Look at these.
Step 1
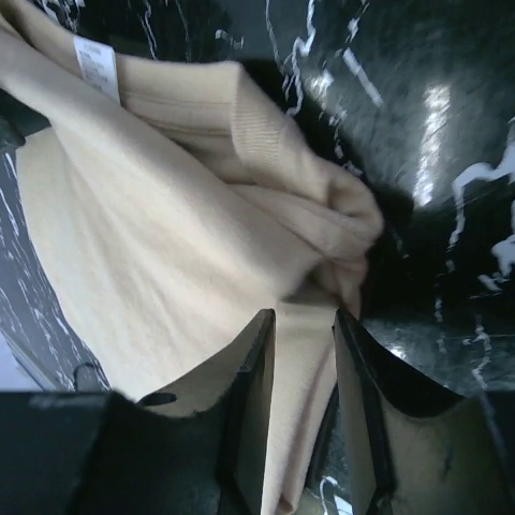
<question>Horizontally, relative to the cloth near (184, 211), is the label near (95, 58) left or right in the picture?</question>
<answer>left</answer>
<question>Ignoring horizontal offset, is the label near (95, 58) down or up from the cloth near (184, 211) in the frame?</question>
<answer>up</answer>
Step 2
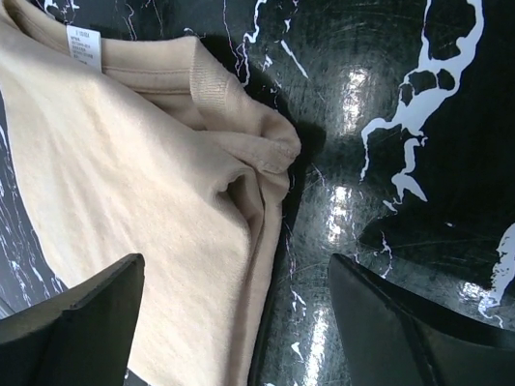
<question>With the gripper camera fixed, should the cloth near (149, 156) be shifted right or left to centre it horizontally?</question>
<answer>right</answer>
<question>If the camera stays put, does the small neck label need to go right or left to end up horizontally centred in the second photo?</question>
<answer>right</answer>
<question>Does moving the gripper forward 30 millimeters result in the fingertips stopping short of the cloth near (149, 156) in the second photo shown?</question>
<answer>yes</answer>
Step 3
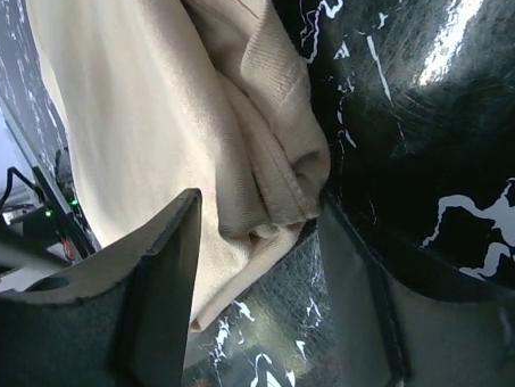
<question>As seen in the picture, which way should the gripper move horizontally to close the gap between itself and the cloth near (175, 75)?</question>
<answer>left</answer>
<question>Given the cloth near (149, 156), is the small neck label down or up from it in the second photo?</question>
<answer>up</answer>
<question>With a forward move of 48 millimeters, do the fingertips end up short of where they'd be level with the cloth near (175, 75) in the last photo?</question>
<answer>no</answer>
